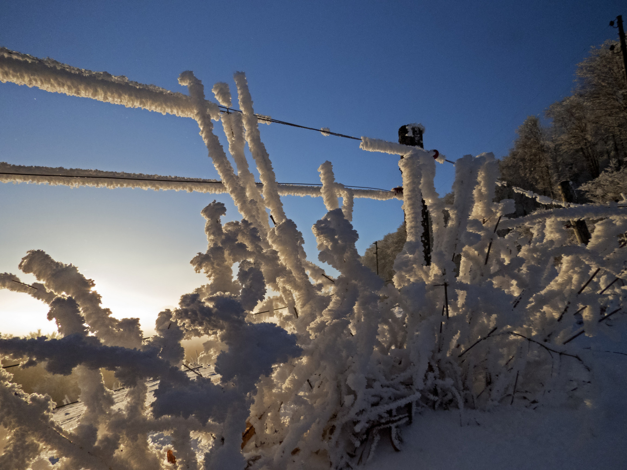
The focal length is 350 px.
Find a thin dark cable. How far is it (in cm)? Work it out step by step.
Position in the image: (289, 123)
Edge pixels: (219, 107), (360, 139)
Size in pixels = sqrt((360 - 219)^2 + (139 - 107)^2) = 145 px
True size ≈ 52.0 cm
Depth = focal length * true size / size in pixels = 350 * 52.0 / 145 = 125.5 cm
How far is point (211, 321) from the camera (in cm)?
58.4
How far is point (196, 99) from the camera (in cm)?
94.9
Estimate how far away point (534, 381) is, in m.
0.747
